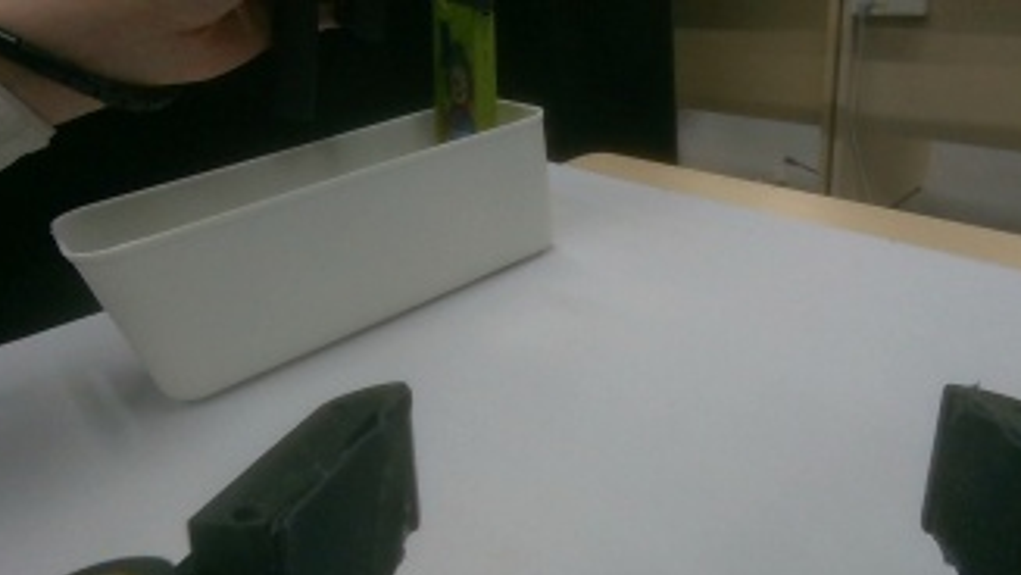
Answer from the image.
**Question:** Depth reading at the white bin at (x=254, y=257)?
**Answer:** Looks like 35.5 centimetres.

**Question:** How long is the white bin at (x=254, y=257), as best you can tell?
**Answer:** My estimate is 25.7 centimetres.

